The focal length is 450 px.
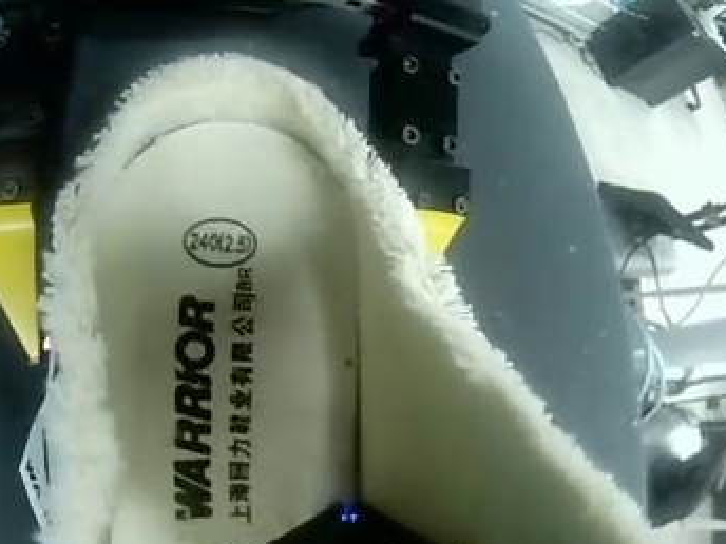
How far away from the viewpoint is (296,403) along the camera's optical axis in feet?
0.334

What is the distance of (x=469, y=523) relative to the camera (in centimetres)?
6.9

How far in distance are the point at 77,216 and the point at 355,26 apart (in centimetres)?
14.4

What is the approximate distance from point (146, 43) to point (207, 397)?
0.428ft

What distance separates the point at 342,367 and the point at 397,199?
42mm

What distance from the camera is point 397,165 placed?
106 millimetres

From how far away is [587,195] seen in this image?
0.202 meters

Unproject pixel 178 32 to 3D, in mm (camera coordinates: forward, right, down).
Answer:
(142, -67, -94)

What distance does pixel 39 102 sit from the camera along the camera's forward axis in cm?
7.3

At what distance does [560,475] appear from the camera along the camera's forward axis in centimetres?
5.5

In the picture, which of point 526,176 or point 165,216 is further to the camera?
point 526,176

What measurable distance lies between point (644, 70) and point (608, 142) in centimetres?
46.9

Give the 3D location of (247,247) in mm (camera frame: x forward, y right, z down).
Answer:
(102, -27, -6)

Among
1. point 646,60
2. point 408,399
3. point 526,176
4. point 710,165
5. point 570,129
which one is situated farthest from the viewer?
point 710,165

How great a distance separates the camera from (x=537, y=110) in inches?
8.07

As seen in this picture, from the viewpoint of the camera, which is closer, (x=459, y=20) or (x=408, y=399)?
(x=408, y=399)

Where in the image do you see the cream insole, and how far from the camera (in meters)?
[273,361], 0.103 meters

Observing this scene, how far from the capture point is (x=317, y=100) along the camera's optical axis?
0.107 meters
